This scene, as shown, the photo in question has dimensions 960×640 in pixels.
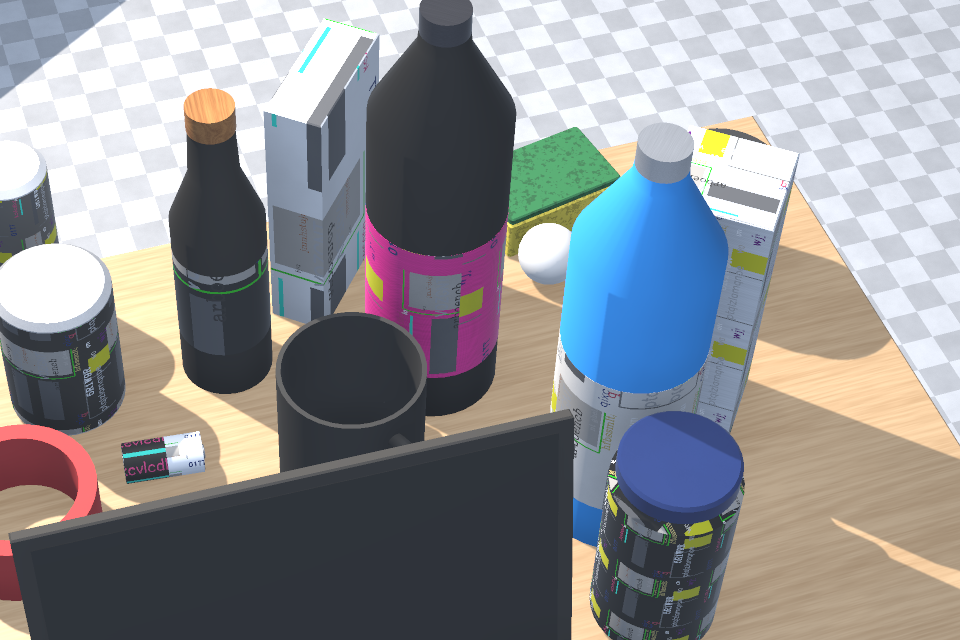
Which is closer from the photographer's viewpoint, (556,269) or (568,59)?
(556,269)

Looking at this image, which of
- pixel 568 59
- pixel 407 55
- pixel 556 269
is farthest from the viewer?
pixel 568 59

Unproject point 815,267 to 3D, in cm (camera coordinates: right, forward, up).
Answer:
(23.8, 144.3, 3.7)

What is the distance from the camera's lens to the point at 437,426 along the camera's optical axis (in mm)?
1334

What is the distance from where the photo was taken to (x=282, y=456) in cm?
125.5

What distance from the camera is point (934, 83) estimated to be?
106.04 inches

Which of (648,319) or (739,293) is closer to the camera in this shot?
(648,319)

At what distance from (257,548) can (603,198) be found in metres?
0.27

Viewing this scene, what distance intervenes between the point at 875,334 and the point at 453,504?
1.386 ft

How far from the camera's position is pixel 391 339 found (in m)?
1.25

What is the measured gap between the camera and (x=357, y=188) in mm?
1357

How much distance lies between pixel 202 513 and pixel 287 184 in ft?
0.98

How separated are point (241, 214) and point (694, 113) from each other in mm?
1475

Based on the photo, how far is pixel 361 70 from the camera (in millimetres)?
1286

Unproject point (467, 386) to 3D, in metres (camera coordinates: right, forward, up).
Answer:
(-0.008, 1.327, -0.043)

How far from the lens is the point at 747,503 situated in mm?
1305

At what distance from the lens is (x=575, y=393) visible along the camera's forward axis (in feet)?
3.89

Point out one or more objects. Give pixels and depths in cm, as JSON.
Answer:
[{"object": "ball", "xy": [545, 253], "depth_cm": 138.9}, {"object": "jar", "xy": [666, 528], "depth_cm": 112.7}]
